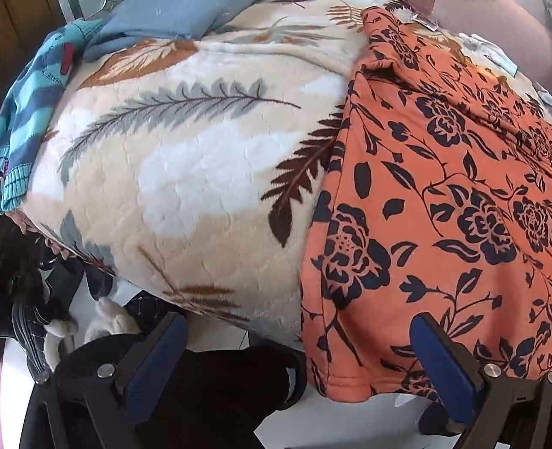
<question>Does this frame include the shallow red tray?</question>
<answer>No</answer>
